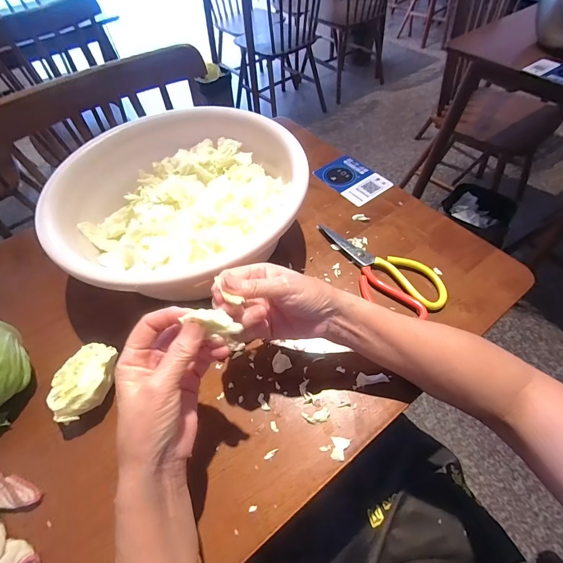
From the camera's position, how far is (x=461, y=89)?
1.035 meters

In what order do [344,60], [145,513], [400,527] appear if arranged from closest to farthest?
[145,513]
[400,527]
[344,60]

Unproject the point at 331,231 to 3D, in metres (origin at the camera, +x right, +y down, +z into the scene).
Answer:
(0.079, -0.079, 0.488)

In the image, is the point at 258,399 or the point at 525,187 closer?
the point at 258,399

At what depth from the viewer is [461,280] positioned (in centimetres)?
43.5

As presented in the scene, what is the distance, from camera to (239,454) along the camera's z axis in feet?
1.079

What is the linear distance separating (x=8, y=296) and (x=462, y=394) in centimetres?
81.8

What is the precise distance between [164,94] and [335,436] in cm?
76.1

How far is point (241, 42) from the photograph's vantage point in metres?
1.954

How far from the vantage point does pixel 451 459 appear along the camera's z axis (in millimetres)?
523

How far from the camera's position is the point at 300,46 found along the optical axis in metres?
1.853

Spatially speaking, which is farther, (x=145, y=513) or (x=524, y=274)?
(x=524, y=274)

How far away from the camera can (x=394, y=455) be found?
1.742 feet

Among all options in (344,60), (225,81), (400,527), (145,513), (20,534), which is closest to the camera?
(145,513)

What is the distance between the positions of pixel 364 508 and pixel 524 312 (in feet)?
3.818

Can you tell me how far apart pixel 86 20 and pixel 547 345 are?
1.955 metres

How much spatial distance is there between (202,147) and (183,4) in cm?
225.8

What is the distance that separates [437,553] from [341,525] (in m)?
0.151

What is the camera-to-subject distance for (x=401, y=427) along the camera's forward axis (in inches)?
23.10

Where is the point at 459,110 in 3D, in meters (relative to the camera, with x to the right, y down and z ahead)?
(0.618, -0.592, 1.077)

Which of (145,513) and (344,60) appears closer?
(145,513)

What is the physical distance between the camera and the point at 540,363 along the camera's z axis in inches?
44.52

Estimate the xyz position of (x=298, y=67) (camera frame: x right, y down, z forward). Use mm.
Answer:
(134, -1669, 2416)
